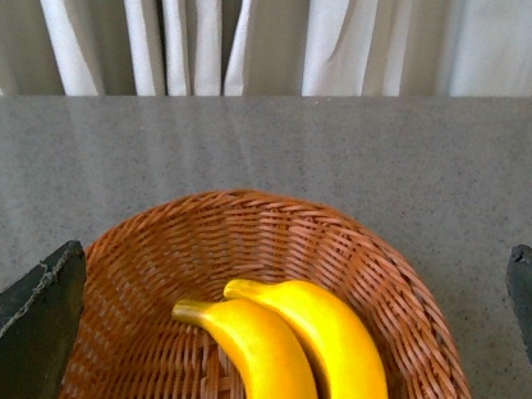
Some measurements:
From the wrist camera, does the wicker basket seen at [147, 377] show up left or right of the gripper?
Left
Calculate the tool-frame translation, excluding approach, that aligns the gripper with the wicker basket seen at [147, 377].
8cm to the left, 22cm down
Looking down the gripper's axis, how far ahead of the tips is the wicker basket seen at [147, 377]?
13cm
